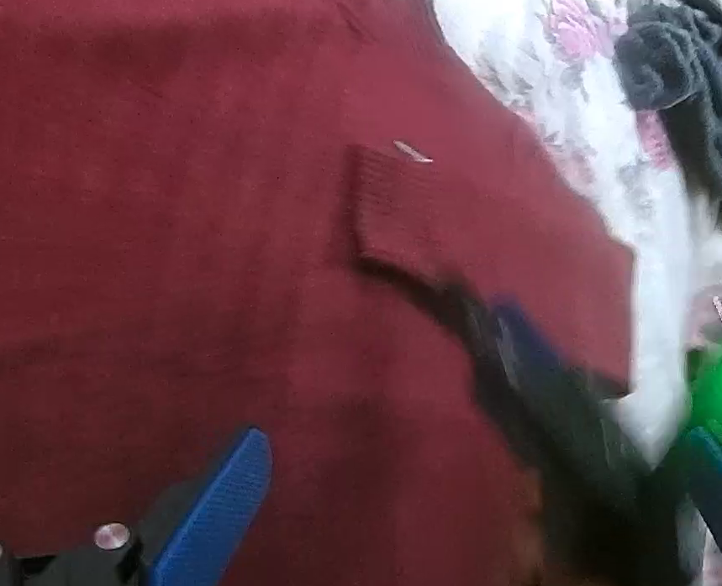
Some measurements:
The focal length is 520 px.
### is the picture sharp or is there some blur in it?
it's pretty blurry, especially around the dark gripper part on the lower right.

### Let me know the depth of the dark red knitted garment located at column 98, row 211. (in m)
~0.207 m.

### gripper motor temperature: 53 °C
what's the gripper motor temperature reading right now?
53 °c

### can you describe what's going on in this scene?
a dark red knitted garment is spread out and fills most of the view, with a sleeve folded over on it. black gripper parts with blue pads reach in from the bottom, and white floral fabric and some dark grey fabric show at the upper right.

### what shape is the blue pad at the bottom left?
it's long and narrow with a rounded tip.

